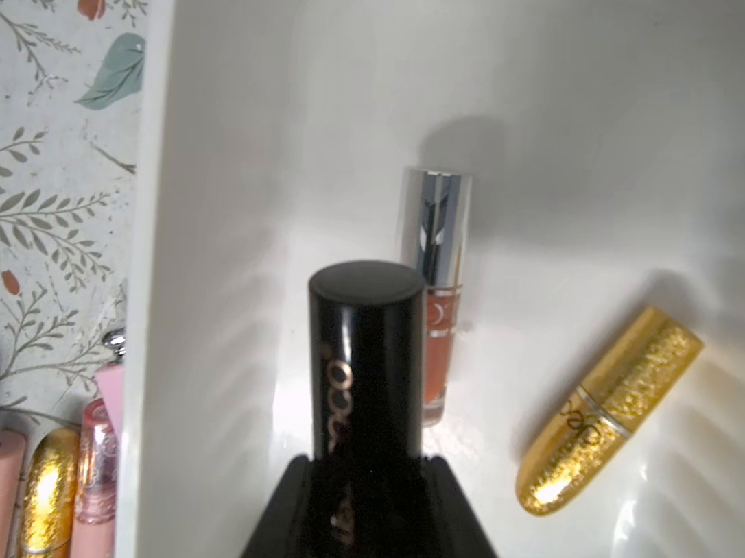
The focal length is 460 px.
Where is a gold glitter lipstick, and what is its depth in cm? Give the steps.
Pixel: (639, 368)
Edge pixels: (525, 509), (677, 322)
Span in pixels = sqrt((677 - 525)^2 + (509 - 322)^2) = 241 px
Physical span ≈ 7.3 cm
Depth = focal length * physical span / span in pixels = 460 * 7.3 / 241 = 13.9 cm
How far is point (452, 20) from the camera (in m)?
0.143
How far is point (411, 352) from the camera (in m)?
0.077
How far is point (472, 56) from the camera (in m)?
0.145
